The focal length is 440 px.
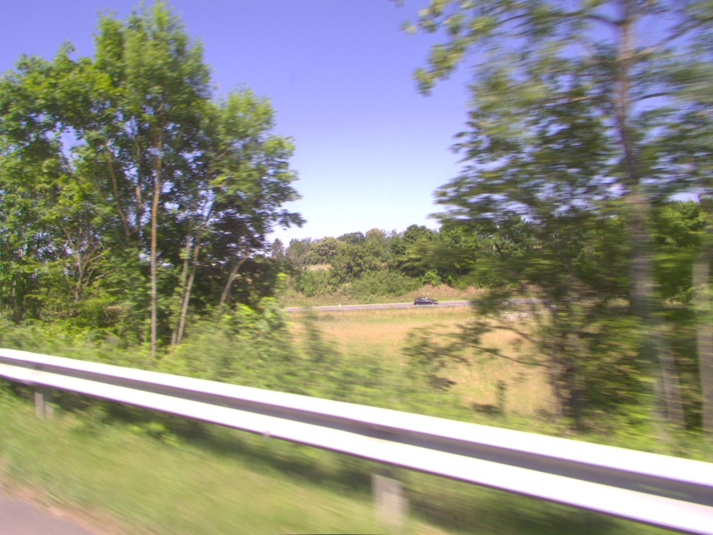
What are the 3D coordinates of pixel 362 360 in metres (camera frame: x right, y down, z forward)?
(0.43, 7.42, 36.13)

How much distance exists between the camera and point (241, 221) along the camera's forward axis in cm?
1492

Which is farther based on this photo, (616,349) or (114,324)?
(114,324)

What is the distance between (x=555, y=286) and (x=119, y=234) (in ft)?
36.3

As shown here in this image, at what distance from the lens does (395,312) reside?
7059 cm

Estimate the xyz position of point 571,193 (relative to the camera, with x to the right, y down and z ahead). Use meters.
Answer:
(3.83, -1.27, 8.09)

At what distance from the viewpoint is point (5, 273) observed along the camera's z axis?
1711 cm

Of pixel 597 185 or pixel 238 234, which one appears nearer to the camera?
pixel 597 185

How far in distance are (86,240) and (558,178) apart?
68.6 feet

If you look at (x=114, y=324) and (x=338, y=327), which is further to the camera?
(x=338, y=327)

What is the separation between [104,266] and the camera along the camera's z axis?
66.6 feet

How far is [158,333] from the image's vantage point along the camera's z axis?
13123mm

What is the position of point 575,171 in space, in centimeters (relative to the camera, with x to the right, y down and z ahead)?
(416, -175, 862)

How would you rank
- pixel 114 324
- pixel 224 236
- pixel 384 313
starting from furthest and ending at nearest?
pixel 384 313 → pixel 114 324 → pixel 224 236

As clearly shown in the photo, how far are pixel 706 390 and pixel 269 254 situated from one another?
22.2m

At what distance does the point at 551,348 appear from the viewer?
920cm

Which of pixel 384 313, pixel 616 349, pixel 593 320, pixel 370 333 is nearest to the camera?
pixel 616 349

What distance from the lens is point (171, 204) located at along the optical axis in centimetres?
1649

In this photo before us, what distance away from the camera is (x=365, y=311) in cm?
7234

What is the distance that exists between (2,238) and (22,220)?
145 centimetres

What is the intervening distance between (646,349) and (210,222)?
42.1 ft

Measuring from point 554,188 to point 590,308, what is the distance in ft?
7.96

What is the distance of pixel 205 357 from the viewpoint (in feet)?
27.2
